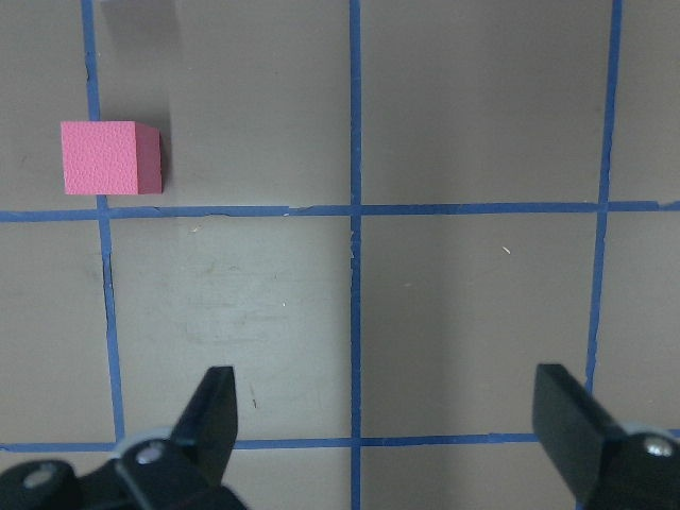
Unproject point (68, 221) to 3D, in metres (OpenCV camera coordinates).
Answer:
(-0.266, -0.030, 0.471)

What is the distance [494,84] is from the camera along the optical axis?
0.46 meters

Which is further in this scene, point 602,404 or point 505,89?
point 602,404

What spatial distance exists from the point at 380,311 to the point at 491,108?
22.0 centimetres

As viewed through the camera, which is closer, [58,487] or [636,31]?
[58,487]

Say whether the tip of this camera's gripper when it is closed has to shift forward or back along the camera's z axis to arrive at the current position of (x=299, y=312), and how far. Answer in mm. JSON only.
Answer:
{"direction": "forward", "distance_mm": 332}

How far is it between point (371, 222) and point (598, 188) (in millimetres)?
222

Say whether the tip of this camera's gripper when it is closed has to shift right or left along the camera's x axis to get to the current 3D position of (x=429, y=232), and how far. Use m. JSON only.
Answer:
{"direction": "right", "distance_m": 0.067}

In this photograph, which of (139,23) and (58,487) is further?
(139,23)

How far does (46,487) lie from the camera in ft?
0.29

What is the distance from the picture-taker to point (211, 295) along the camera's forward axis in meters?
0.49

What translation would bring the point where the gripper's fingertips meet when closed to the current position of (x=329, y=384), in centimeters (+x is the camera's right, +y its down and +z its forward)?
(-3.1, 9.4, 34.3)

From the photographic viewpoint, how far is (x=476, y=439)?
516 millimetres

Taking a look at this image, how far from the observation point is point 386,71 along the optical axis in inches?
18.03

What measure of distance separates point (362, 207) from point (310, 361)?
0.16 m

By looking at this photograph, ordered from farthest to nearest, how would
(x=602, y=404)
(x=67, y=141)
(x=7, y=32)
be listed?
(x=602, y=404), (x=7, y=32), (x=67, y=141)

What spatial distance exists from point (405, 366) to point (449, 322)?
0.207 feet

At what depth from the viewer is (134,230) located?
47.4 cm

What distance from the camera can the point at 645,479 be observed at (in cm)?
8.9

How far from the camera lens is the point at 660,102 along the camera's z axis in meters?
0.47

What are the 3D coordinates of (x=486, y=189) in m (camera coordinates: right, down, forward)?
(0.132, -0.061, 0.477)

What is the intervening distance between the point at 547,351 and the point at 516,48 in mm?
295

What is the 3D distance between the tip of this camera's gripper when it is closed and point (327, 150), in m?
0.34

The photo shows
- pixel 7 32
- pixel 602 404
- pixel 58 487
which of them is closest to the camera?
pixel 58 487

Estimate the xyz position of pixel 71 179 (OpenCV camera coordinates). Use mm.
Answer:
(-227, -61, 407)

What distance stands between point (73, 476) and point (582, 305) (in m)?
0.49

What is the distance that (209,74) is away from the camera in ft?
1.49
